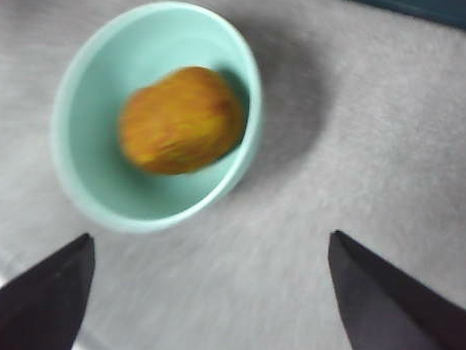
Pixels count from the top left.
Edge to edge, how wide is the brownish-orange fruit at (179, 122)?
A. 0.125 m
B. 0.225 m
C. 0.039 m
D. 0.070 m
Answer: D
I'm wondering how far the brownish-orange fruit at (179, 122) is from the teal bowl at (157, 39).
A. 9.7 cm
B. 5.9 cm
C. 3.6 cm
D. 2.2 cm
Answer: B
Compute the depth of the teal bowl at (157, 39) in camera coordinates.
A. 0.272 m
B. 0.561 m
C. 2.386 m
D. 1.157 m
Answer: A
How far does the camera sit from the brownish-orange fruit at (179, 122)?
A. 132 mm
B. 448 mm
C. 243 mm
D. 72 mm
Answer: C
